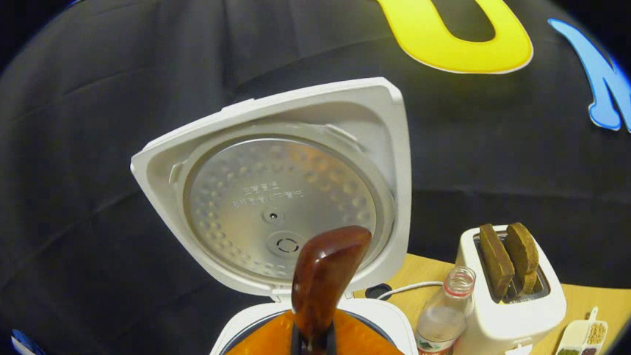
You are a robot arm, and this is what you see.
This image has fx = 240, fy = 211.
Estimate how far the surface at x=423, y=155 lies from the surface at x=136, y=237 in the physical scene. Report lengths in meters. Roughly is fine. about 0.71 m
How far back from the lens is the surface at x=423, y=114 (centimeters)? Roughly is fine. about 40 cm
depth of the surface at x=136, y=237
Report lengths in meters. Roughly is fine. about 0.47 m
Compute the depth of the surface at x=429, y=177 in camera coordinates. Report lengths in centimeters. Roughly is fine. about 43 cm
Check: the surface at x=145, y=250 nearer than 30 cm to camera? no
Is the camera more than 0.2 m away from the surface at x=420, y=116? yes
